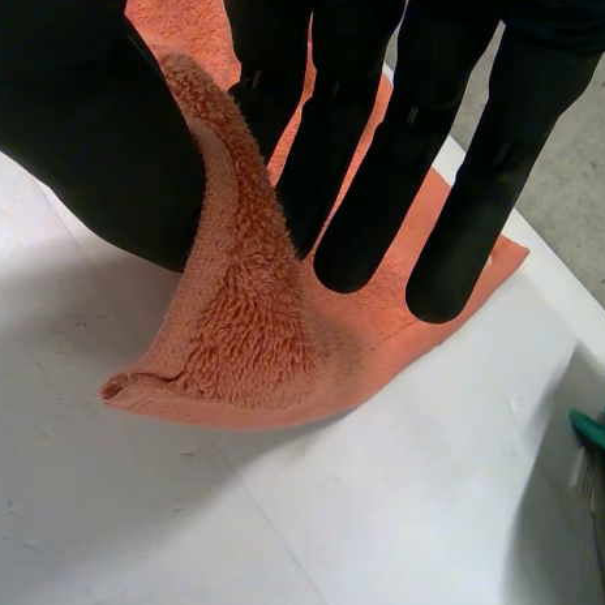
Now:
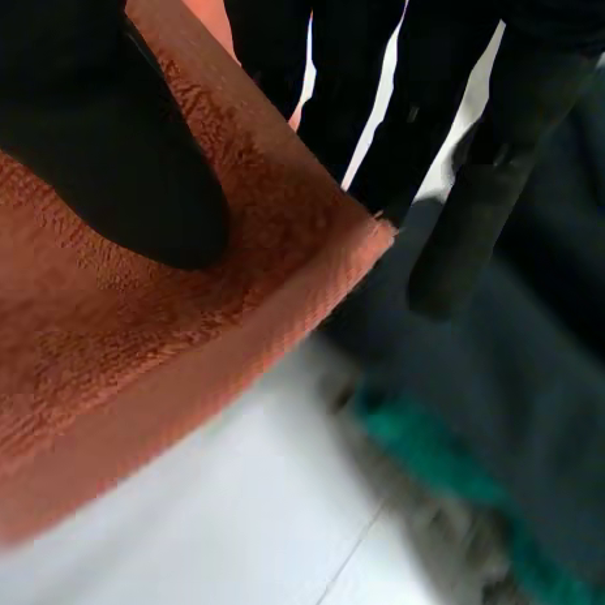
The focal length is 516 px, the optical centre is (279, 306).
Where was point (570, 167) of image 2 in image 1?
out of view
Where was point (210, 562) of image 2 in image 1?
out of view
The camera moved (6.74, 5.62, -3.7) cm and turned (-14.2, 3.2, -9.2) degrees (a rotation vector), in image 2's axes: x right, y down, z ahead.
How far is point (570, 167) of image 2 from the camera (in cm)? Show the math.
In image 1: out of view, so can't triangulate
Depth by eye: about 18.7 cm
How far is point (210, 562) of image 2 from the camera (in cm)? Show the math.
In image 1: out of view, so can't triangulate
Depth by eye: about 19.2 cm
